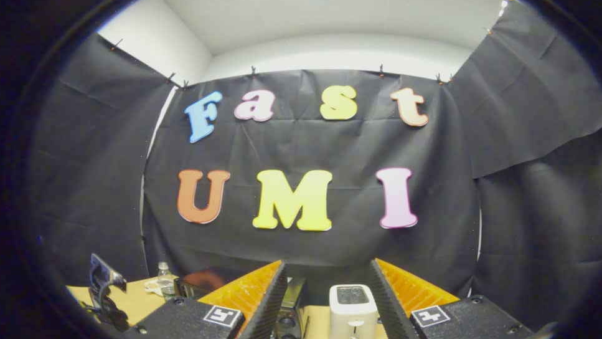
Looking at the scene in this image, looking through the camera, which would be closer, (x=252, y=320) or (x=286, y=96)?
(x=252, y=320)

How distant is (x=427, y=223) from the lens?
2.394 feet

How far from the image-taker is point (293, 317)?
12.57 inches

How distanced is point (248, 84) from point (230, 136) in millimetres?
422

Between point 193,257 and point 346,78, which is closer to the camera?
point 193,257

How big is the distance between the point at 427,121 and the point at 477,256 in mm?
845

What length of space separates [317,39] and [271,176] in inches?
66.65

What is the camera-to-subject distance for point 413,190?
2.580 feet

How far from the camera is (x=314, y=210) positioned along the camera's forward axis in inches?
33.25

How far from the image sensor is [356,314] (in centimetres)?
32.7

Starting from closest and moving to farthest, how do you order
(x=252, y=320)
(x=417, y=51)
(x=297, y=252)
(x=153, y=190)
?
(x=252, y=320)
(x=297, y=252)
(x=153, y=190)
(x=417, y=51)

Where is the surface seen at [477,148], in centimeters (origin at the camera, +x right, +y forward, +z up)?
(85.9, 70.1, 14.3)

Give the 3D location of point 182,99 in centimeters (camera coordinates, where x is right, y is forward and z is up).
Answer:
(-86.3, 117.3, 58.2)

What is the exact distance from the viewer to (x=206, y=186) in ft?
3.103

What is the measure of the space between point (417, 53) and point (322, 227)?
6.317 ft

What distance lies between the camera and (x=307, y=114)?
40.15 inches

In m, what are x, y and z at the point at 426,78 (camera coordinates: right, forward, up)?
(0.791, 0.994, 0.700)

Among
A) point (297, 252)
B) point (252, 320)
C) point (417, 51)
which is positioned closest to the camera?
point (252, 320)

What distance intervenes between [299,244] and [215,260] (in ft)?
1.401

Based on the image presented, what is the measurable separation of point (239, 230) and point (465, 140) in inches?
50.02

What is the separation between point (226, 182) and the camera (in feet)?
3.087

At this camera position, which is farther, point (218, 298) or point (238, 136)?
point (238, 136)

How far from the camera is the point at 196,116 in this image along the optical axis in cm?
107.9
